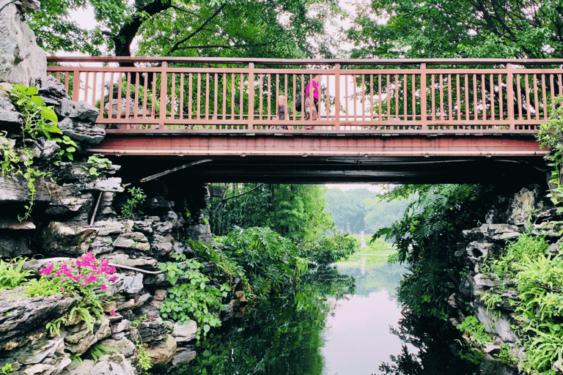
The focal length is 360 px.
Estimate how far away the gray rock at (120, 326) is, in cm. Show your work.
Edges: (111, 328), (130, 323)
Actual size ≈ 24.2 cm
Apparent size = √((130 - 111)² + (328 - 323)²) = 20 px
Depth = focal length × actual size / apparent size = 360 × 24.2 / 20 = 435.6 cm
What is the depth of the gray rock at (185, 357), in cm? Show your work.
Edges: (171, 360), (196, 355)
Actual size ≈ 37.3 cm
Apparent size = √((196 - 171)² + (360 - 355)²) = 25 px
Depth = focal length × actual size / apparent size = 360 × 37.3 / 25 = 537.1 cm
